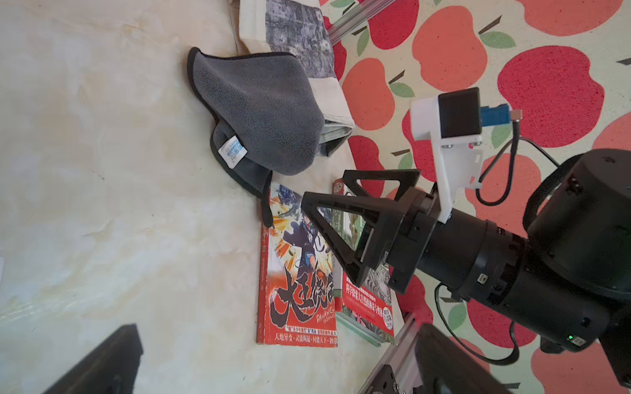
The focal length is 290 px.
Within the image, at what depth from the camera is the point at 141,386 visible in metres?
0.233

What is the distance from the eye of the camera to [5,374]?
0.555 ft

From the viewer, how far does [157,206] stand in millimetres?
280

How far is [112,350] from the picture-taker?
0.249ft

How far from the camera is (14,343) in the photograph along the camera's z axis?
17.5 cm

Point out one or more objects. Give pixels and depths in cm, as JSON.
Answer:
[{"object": "red book", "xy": [299, 304], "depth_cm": 40.1}]

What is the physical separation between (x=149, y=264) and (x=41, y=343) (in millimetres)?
90

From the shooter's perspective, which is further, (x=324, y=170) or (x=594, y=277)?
(x=324, y=170)

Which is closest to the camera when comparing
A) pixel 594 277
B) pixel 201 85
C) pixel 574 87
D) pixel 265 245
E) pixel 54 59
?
pixel 594 277

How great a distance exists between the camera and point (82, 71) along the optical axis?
0.247 metres

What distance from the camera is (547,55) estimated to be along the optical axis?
1.959ft

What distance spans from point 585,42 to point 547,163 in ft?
0.693

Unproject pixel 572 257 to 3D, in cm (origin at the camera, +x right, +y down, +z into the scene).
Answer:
(15.9, 3.4, 20.6)

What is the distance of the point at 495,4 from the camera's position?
0.631m

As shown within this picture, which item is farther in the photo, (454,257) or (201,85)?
(201,85)

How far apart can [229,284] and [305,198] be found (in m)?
0.151

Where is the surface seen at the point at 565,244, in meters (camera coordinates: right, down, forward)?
(0.156, 0.027, 0.207)

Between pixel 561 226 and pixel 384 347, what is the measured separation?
0.467 m
